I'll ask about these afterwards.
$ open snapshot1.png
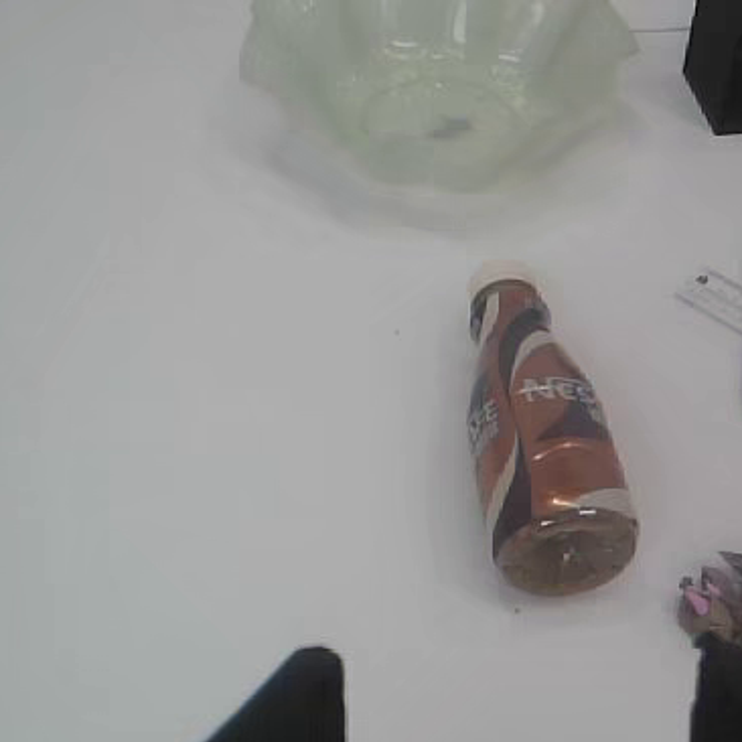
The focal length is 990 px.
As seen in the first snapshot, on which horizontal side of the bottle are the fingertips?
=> left
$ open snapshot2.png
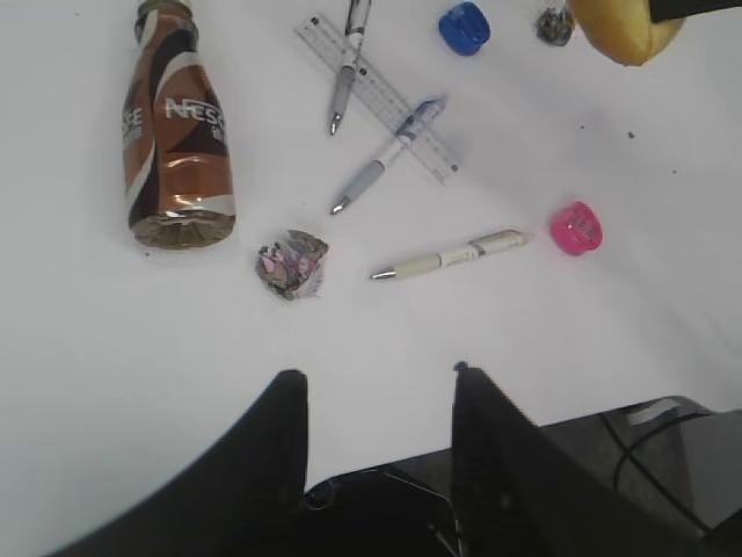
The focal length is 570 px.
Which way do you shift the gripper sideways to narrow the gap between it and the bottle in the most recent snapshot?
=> left
